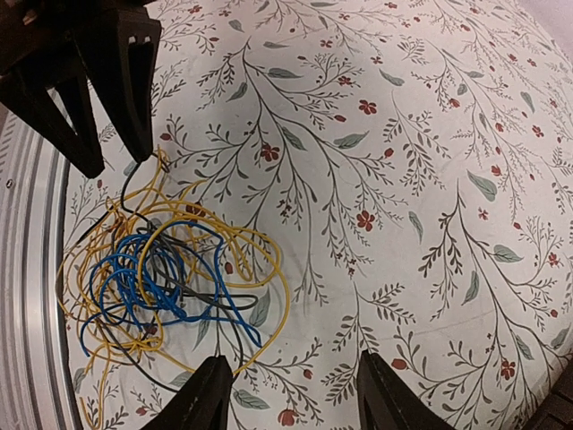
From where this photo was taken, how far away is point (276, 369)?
Roughly 0.176 metres.
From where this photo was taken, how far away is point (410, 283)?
Roughly 0.194 metres.
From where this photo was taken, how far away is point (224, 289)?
Roughly 0.192 metres.
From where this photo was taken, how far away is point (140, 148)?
Roughly 0.139 metres.
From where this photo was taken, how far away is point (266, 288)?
Roughly 0.195 metres.
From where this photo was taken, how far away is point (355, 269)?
Roughly 0.199 metres.
